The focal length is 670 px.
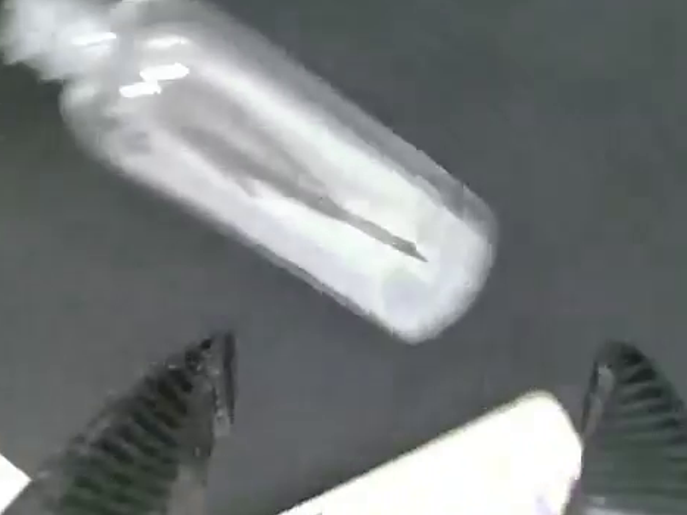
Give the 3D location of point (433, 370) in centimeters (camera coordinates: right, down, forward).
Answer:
(2.9, 3.7, 22.3)

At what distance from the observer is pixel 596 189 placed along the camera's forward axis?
0.653 ft

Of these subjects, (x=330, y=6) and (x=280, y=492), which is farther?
(x=280, y=492)

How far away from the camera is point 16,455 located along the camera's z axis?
8.58 inches

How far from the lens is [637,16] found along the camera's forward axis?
0.174 meters

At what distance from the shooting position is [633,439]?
9.9cm

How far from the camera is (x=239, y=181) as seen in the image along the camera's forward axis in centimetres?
17.5

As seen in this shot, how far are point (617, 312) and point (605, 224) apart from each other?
34mm

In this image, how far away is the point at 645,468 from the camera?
94 millimetres

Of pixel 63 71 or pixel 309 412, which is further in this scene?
pixel 309 412

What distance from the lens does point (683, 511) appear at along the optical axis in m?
0.087

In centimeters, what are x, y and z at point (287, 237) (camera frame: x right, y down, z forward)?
(-1.6, -0.6, 18.6)

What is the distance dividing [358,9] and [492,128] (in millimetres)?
49

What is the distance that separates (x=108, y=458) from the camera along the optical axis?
9.4 centimetres

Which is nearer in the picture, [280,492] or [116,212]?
[116,212]

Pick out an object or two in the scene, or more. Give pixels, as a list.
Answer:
- clear bottle [271, 158]

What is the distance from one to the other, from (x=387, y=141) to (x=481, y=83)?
2.8 centimetres

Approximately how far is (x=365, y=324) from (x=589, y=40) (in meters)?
0.100
